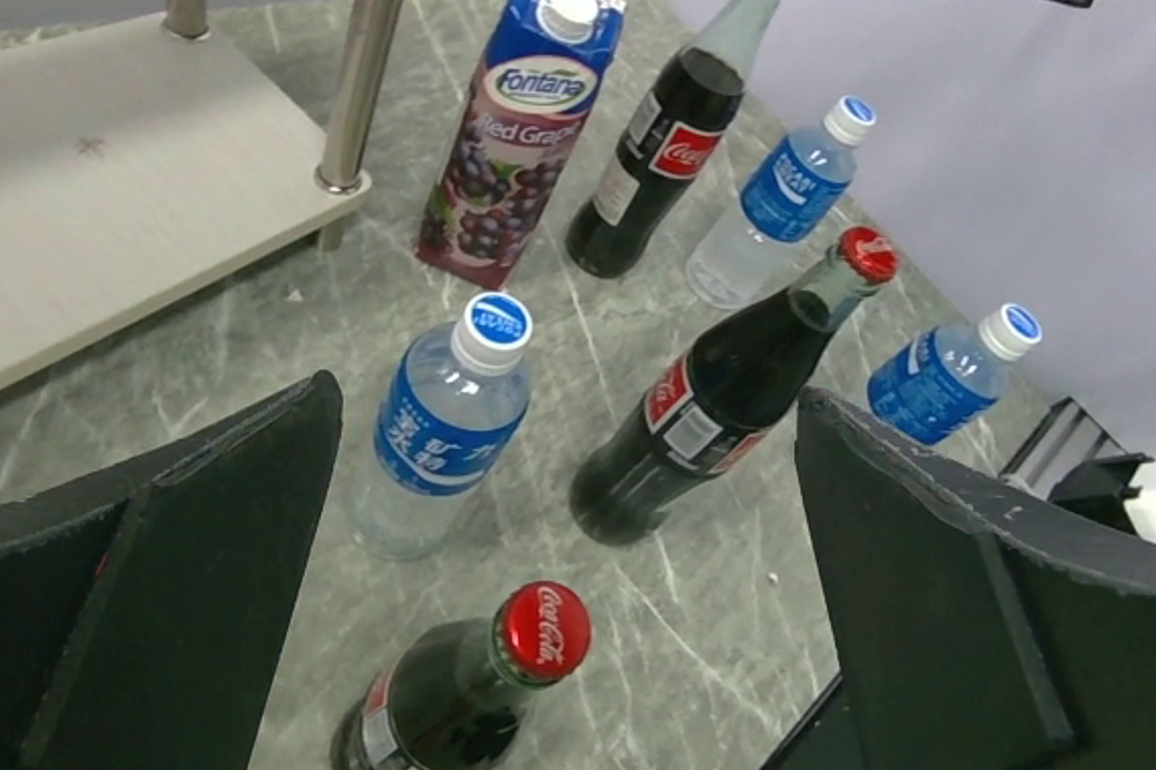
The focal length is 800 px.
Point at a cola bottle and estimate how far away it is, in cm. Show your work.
Location: (683, 116)
Endpoints: (652, 90), (720, 134)
Span in the image = sqrt((720 - 652)^2 + (134 - 90)^2) = 81 px
Actual span: about 5.6 cm
Depth = focal length * actual span / span in the image = 800 * 5.6 / 81 = 55.3 cm
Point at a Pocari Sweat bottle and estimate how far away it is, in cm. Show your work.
Location: (452, 411)
Endpoints: (388, 396), (499, 452)
Span in the image = sqrt((499 - 388)^2 + (452 - 396)^2) = 124 px
Actual span: about 5.7 cm
Depth = focal length * actual span / span in the image = 800 * 5.7 / 124 = 36.8 cm
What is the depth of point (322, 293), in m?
0.550
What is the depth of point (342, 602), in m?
0.440
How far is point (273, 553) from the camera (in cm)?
12.1
